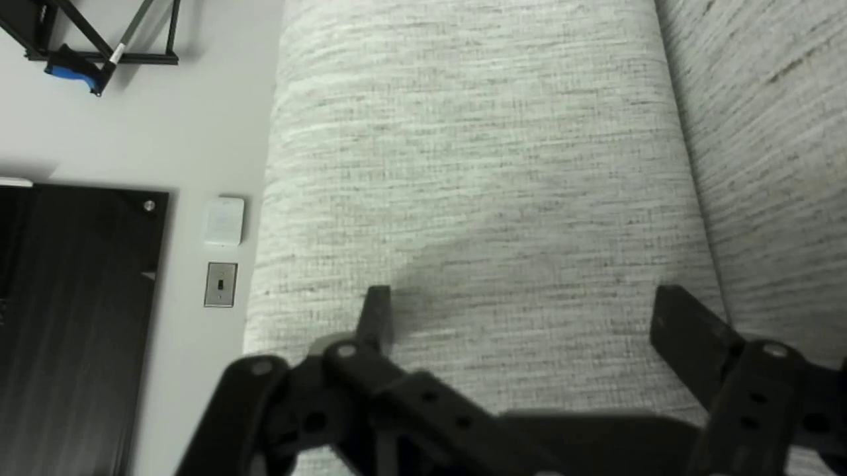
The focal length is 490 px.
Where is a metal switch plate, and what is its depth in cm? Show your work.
Location: (222, 273)
Edge pixels: (218, 306), (223, 263)
Span in the image = √((223 − 218)² + (306 − 263)²) = 43 px
Actual span ≈ 11.2 cm
Depth = focal length × actual span / span in the image = 490 × 11.2 / 43 = 127.6 cm
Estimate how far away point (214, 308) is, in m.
1.228
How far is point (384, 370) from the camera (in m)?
0.107
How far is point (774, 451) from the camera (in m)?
0.077
